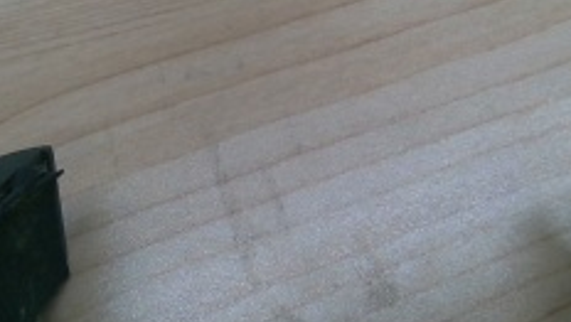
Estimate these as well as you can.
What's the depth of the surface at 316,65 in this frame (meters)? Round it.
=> 0.11 m.
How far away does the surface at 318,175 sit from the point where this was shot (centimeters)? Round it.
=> 10 cm.
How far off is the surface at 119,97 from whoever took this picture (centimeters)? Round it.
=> 11 cm.
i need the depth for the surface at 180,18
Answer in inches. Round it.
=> 5 in.
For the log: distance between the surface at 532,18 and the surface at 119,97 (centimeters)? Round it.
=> 9 cm.
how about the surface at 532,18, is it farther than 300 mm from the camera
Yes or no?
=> No.
